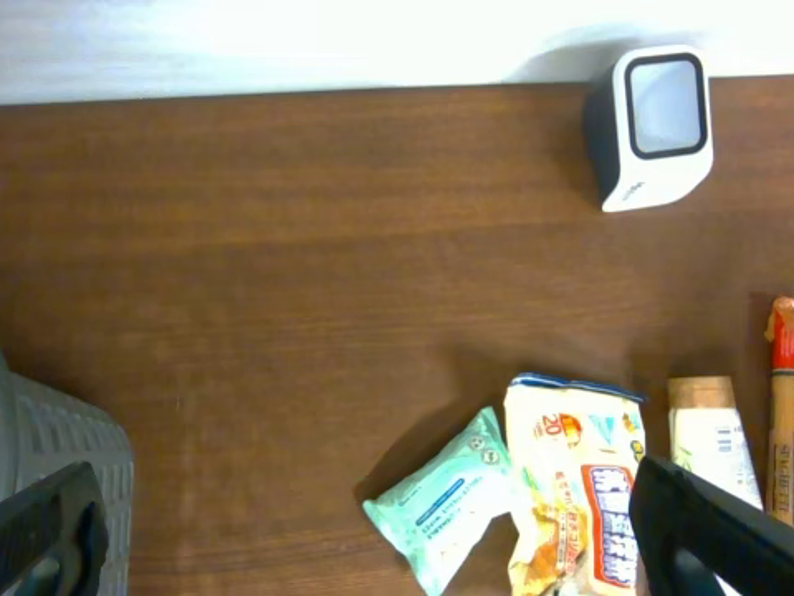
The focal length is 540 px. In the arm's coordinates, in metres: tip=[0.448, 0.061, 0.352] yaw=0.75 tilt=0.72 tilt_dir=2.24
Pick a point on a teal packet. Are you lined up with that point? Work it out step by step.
Teal packet: pixel (432, 514)
Going straight down, the gripper lands at: (335, 452)
Offset right in the image: about 0.075 m
Offset up in the image: about -0.044 m
Image right, in the arm's axes = (cos(yaw), sin(yaw)) = (cos(0.75), sin(0.75)) = (0.732, 0.682)
Image up, in the arm's axes = (-sin(yaw), cos(yaw)) = (-0.682, 0.732)
Move = offset right * image right + offset up * image up = 0.075 * (0.732, 0.682) + (-0.044) * (-0.682, 0.732) = (0.085, 0.019) m
Goal = tip + move = (0.448, 0.061) + (0.085, 0.019) = (0.533, 0.080) m
Distance to move = sqrt(0.085^2 + 0.019^2) = 0.087 m
Lined up (within 0.02 m)? 0.087 >= 0.02, so no
